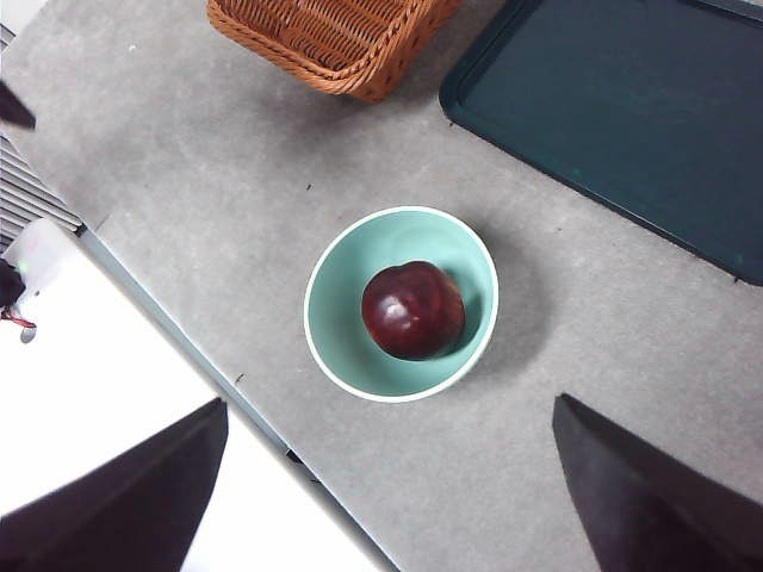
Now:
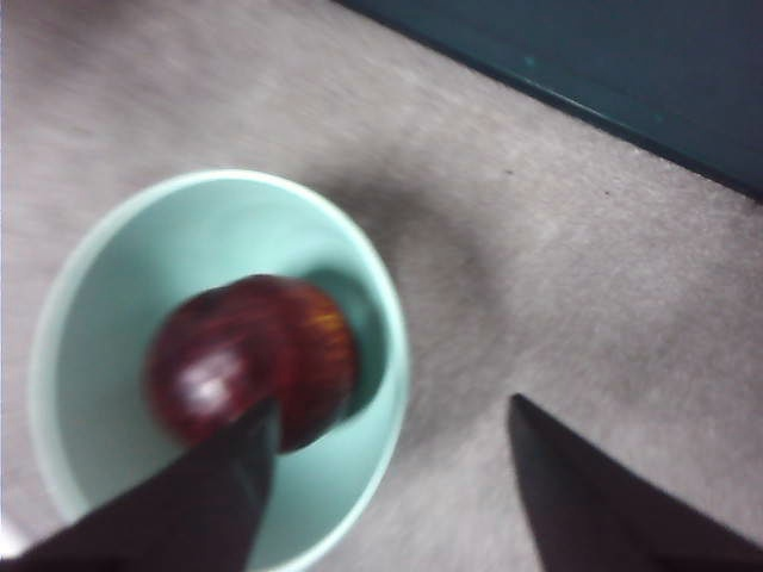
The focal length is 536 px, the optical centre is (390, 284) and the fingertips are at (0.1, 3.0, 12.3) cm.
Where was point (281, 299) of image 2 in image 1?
[433, 272]
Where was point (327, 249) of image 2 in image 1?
[454, 258]
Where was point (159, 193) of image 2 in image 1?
[365, 218]
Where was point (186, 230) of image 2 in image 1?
[379, 239]
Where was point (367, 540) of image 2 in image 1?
[458, 422]
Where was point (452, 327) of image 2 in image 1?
[519, 309]
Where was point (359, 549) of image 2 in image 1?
[453, 427]
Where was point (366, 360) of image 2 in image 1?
[469, 319]
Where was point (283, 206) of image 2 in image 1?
[435, 229]
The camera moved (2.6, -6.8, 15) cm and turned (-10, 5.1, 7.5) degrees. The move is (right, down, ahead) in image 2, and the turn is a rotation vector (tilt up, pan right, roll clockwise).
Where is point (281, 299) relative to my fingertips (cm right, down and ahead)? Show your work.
Match in image 1: (433, 272)
Lens distortion: small
Without the rotation = (433, 272) rotated by (10, -5.1, -7.5) degrees = (377, 175)
Parallax in y = 175 − 299 = -124 px
Pixels from centre = 175 − 284 = -109 px
Depth = (focal length × move down − pixels from centre × move ahead) ÷ parallax = (536 × (-6.8) − (-109) × 15) ÷ (-124) = (-3644.8 − (-1635)) ÷ (-124) = -2009.8 ÷ (-124) = 16.2 cm
Right of the camera = (x − centre x) × depth ÷ focal length = (281 − 390) × 16.2 ÷ 536 = -3.3 cm
Down from the camera = (y − centre y) × depth ÷ focal length = (299 − 284) × 16.2 ÷ 536 = 0.5 cm
From the fingertips = (right, down, depth) − fingertips = (-3.3, 0.5, 16.2) − (0.1, 3.0, 12.3) = (-3.4, -2.5, 3.9) cm
Between the fingers? no
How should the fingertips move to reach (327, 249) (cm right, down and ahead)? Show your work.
Match in image 1: (454, 258)
Lens distortion: small
Without the rotation = (454, 258) rotated by (10, -5.1, -7.5) degrees = (397, 158)
Parallax in y = 158 − 249 = -91 px
Pixels from centre = 158 − 284 = -126 px
Depth = (focal length × move down − pixels from centre × move ahead) ÷ parallax = (536 × (-6.8) − (-126) × 15) ÷ (-91) = (-3644.8 − (-1890)) ÷ (-91) = -1754.8 ÷ (-91) = 19.3 cm
Right of the camera = (x − centre x) × depth ÷ focal length = (327 − 390) × 19.3 ÷ 536 = -2.3 cm
Down from the camera = (y − centre y) × depth ÷ focal length = (249 − 284) × 19.3 ÷ 536 = -1.3 cm
From the fingertips = (right, down, depth) − fingertips = (-2.3, -1.3, 19.3) − (0.1, 3.0, 12.3) = (-2.4, -4.3, 7.0) cm
Between the fingers? no
